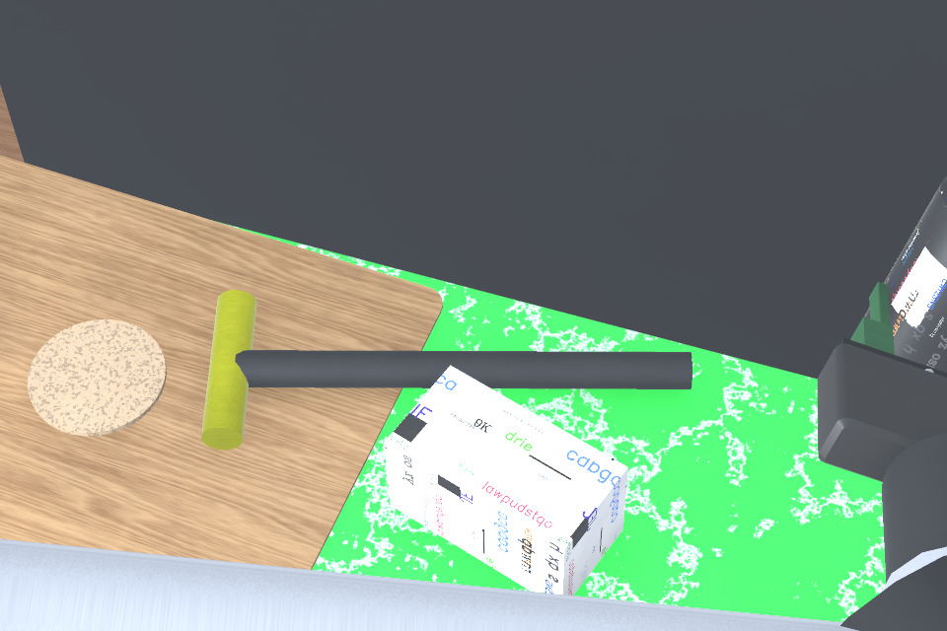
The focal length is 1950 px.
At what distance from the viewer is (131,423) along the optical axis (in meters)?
1.28

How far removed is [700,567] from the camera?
3.972 ft

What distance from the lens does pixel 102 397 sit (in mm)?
1285

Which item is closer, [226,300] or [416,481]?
[416,481]

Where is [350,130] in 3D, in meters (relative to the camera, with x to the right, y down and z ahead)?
(-0.114, -0.172, 1.811)

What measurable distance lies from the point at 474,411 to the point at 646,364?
5.45 inches

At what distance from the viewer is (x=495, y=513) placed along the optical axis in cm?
115.5

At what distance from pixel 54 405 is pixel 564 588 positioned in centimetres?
36.3

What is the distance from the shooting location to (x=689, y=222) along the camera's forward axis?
1.75 meters

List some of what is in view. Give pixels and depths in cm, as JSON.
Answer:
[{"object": "hammer", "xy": [402, 369], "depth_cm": 127.1}, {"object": "box", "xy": [505, 484], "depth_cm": 115.9}]

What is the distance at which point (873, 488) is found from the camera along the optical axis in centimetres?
124.2

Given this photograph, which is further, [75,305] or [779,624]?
[75,305]

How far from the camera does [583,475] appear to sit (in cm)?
116.2

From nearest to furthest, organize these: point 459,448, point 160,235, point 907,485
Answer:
point 907,485
point 459,448
point 160,235

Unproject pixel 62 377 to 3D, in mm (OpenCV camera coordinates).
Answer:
(-273, 41, 1296)

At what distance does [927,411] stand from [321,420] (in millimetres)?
484

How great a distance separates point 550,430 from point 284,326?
0.764 feet

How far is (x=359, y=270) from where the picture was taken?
1349 millimetres
